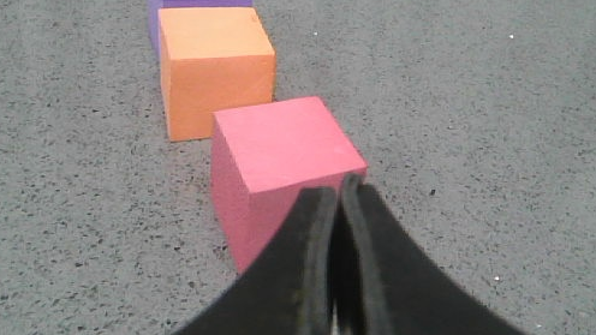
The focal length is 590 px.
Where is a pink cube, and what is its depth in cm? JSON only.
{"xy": [279, 148], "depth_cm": 27.6}
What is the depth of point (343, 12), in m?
0.529
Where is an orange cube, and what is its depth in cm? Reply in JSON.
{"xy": [218, 54], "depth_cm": 33.3}
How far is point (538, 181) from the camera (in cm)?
37.5
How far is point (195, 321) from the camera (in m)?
0.071
